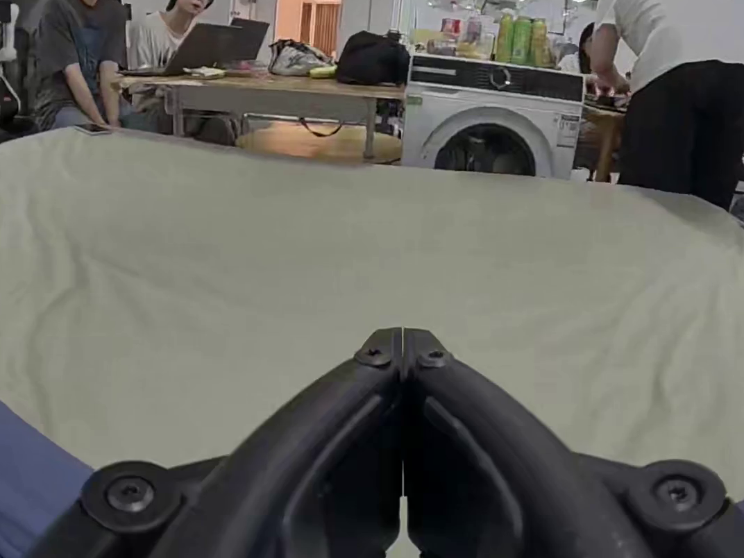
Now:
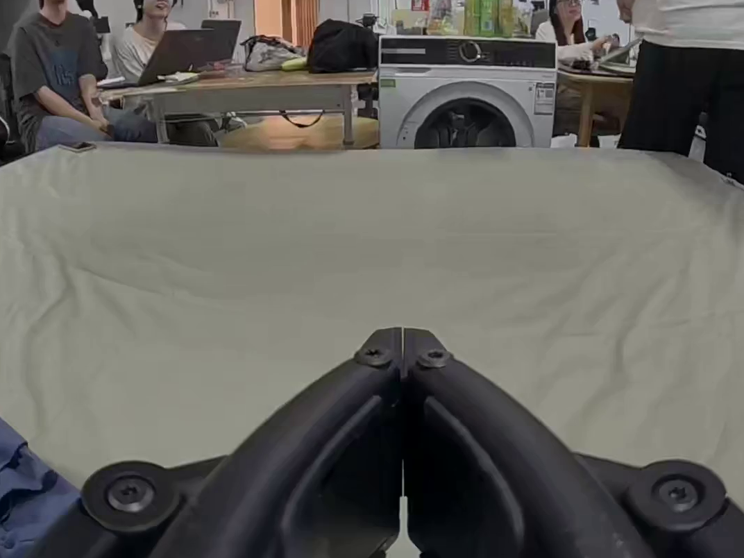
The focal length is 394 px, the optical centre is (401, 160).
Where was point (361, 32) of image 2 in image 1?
[394, 47]
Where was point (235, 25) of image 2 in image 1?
[263, 26]
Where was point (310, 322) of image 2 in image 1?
[351, 339]
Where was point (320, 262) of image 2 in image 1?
[357, 277]
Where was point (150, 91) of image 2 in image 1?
[173, 82]
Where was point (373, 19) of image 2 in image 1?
[397, 35]
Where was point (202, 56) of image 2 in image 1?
[229, 54]
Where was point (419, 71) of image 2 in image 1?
[447, 92]
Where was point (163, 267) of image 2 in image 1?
[187, 266]
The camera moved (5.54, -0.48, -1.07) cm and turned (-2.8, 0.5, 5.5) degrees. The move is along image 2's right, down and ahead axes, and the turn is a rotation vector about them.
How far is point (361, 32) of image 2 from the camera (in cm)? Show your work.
Same point in image 1: (394, 47)
Lens distortion: small
Corrected for the turn = (394, 47) rotated by (2.8, -0.5, -5.5) degrees = (379, 27)
Shift in x = 379 - 361 = 18 px
Pixels from centre = 379 - 401 = -22 px
Depth = (focal length * move right - pixels from centre * move ahead) / shift = (394 * 5.54 - (-22) * (-1.07)) / 18 = (2182.76 - 23.54) / 18 = 2159.22 / 18 = 120.0 cm
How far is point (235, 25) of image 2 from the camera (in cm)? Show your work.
Same point in image 1: (263, 26)
Lens distortion: too large to triangulate
Depth by eye: about 155.1 cm
